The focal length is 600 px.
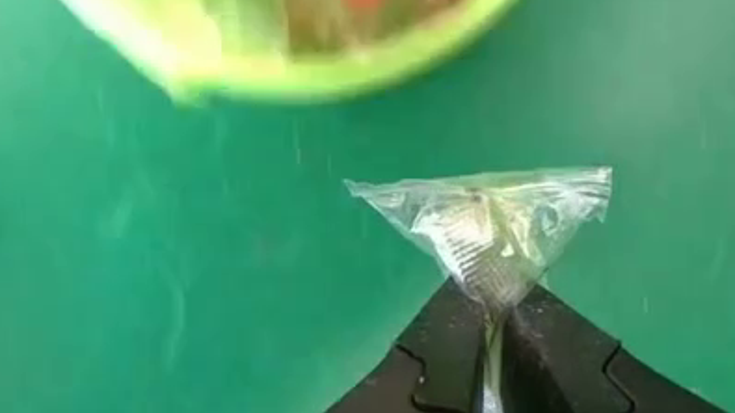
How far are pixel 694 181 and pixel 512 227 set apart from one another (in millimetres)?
176

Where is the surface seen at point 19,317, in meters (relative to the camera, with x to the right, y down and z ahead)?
(-0.157, 0.050, 0.294)

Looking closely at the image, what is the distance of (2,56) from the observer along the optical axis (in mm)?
279

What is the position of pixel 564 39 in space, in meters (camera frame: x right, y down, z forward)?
(0.081, -0.068, 0.238)

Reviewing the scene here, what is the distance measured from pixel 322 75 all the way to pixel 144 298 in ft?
0.58

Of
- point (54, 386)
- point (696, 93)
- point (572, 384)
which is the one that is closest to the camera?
point (572, 384)

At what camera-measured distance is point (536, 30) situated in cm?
24.0

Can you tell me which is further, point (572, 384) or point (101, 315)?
point (101, 315)

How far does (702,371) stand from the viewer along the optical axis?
0.24 metres

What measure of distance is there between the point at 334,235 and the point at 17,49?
160 millimetres

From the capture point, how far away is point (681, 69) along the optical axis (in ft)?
0.76

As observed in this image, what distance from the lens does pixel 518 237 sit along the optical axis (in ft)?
0.33

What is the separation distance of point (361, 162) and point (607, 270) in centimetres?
11.4

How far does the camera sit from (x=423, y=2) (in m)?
0.21

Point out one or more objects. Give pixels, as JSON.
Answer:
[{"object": "crinkly clear-wrapped candy", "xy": [486, 226]}]

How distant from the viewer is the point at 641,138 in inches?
9.37

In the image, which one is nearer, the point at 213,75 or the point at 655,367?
the point at 213,75

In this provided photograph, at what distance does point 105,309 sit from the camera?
0.939 feet
